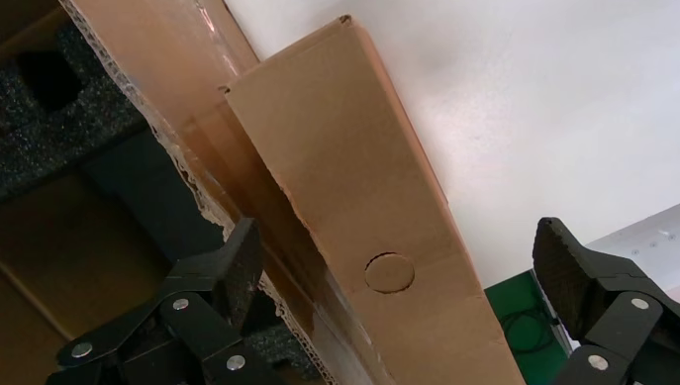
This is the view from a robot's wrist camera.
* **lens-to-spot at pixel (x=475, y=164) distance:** 41.1cm
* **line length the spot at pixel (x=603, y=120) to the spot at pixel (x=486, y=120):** 10.8cm
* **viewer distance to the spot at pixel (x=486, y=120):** 39.2cm
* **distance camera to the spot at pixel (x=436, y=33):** 36.6cm
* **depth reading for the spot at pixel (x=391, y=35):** 37.1cm
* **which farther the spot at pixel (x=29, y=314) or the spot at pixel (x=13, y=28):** the spot at pixel (x=29, y=314)
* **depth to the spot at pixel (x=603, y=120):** 38.6cm
